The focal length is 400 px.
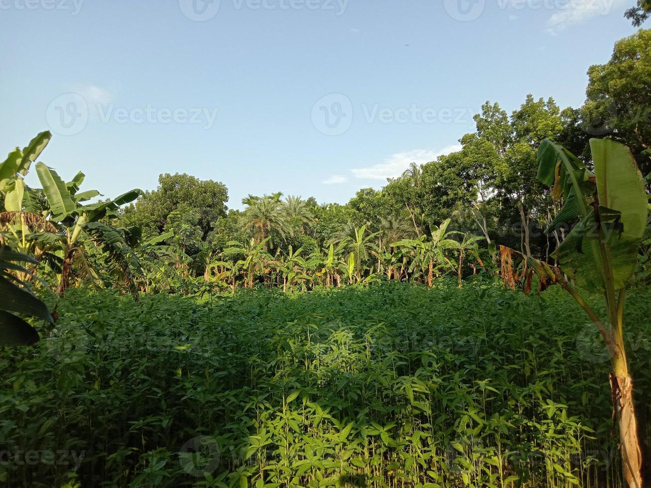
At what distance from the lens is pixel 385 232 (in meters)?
26.7

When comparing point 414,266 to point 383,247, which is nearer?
point 414,266

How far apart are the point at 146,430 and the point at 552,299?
580cm

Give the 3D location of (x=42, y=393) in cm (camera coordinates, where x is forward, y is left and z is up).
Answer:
(274, 194, -103)

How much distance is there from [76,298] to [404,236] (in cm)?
2259

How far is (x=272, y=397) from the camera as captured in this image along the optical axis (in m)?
3.47

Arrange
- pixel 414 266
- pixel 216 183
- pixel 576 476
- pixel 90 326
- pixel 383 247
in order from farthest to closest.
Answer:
pixel 216 183, pixel 383 247, pixel 414 266, pixel 90 326, pixel 576 476

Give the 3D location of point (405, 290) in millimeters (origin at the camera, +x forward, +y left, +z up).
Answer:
(7949, -1585, -926)

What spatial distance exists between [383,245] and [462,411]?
23.5 meters

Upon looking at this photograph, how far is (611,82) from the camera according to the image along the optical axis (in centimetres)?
1550

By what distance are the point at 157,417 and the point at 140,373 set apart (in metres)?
0.48

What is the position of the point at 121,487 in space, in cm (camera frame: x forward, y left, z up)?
(270, 138, -165)

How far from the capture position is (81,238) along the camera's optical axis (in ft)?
31.8

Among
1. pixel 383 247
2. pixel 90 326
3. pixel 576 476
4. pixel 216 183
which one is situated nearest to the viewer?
pixel 576 476

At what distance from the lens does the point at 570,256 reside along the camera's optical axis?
11.9ft

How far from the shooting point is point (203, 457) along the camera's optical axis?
8.47 feet

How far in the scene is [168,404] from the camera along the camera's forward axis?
11.0 feet

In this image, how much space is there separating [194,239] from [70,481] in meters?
23.9

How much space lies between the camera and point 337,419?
3121mm

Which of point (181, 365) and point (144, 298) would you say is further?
point (144, 298)

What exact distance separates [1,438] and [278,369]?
216 centimetres

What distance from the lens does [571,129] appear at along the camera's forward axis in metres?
18.9
